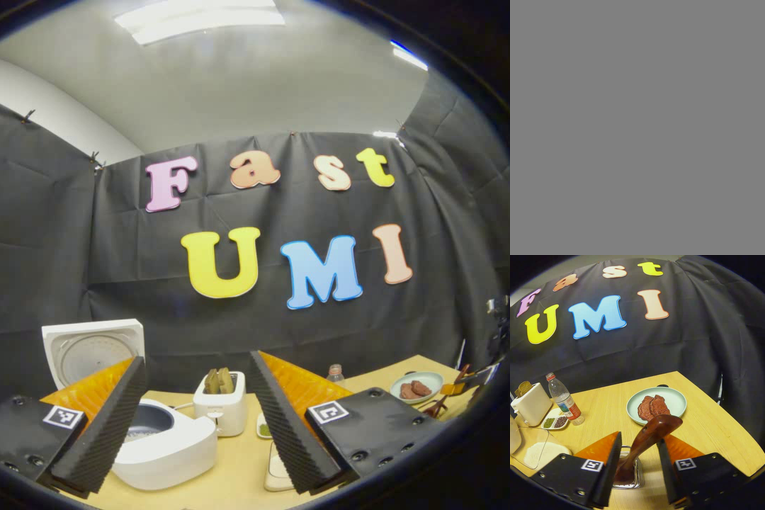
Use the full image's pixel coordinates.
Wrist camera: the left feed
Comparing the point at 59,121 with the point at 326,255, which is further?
the point at 59,121

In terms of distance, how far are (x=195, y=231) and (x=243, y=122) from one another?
2.12 m

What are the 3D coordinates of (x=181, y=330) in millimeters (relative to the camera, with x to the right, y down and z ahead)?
(-305, 378, 897)

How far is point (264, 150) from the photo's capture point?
1126 mm

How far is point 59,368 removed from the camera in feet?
0.97

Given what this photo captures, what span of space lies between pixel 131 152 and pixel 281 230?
8.804ft

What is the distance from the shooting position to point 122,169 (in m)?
1.12

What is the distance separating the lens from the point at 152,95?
169.0 cm

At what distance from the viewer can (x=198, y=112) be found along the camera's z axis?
2.09 metres

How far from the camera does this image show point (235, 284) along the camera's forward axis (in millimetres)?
949

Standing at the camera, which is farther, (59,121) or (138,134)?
(138,134)

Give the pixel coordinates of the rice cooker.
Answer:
(162, 445)

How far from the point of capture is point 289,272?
97.2cm

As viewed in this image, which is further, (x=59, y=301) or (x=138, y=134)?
(x=138, y=134)

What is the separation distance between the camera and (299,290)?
0.96m

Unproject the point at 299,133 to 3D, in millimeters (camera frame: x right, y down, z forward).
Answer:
(313, -797, 1151)

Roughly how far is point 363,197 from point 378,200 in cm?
9.7

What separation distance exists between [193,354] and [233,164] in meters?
1.06
